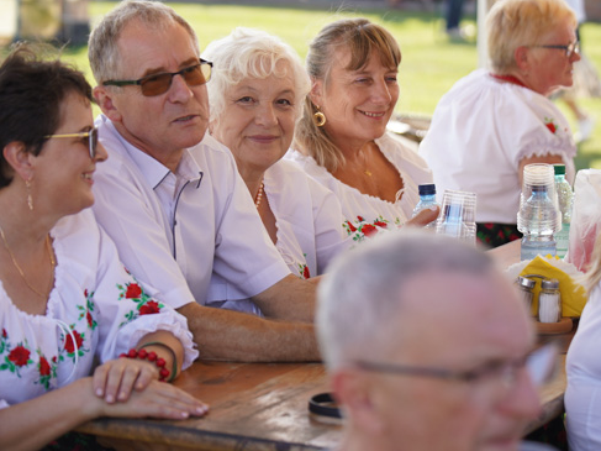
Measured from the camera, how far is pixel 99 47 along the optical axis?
2966mm

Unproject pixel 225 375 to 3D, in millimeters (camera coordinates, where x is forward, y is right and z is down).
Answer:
(2630, -182, 359)

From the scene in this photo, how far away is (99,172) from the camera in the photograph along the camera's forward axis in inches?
113

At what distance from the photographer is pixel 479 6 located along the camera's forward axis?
6.42m

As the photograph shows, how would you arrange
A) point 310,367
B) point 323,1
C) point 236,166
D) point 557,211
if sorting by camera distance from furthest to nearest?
point 323,1 > point 557,211 > point 236,166 > point 310,367

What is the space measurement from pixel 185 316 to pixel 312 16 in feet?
49.7

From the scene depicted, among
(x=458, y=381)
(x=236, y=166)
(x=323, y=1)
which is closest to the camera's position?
(x=458, y=381)

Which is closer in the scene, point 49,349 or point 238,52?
point 49,349

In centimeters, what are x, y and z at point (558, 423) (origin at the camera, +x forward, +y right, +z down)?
(324, 75, 58)

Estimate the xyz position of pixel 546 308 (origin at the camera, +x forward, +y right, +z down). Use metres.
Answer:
(3.09, 0.69, 0.23)

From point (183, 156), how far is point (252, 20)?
1409cm

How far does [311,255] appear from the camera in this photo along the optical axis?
363 centimetres

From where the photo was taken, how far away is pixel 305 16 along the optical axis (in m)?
17.4

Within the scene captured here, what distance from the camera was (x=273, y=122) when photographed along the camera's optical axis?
11.2ft

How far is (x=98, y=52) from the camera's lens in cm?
297

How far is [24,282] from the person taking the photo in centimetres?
250

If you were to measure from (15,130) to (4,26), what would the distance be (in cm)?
1343

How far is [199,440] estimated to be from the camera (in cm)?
219

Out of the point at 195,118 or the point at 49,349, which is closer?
the point at 49,349

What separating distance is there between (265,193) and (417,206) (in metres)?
0.54

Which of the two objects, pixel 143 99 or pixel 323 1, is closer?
pixel 143 99

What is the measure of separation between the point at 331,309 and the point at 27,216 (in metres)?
1.22

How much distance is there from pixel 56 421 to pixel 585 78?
8.59 metres
